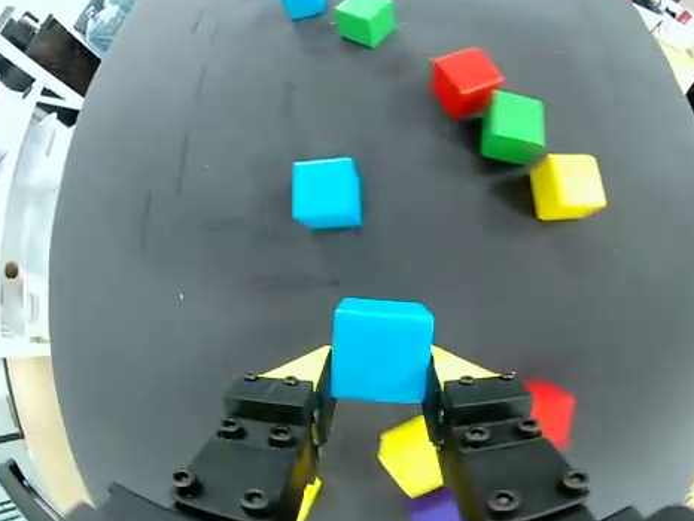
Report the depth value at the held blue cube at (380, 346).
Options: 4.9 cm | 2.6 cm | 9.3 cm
9.3 cm
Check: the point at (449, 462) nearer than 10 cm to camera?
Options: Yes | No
Yes
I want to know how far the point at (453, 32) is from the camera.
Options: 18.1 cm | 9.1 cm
18.1 cm
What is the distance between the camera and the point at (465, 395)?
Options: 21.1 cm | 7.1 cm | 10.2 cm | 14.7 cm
7.1 cm
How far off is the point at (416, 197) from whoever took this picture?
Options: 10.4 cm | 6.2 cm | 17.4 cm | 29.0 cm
17.4 cm
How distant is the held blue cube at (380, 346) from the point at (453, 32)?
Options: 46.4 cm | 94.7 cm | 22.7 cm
22.7 cm
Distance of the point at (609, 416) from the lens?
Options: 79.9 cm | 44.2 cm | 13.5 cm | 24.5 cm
13.5 cm
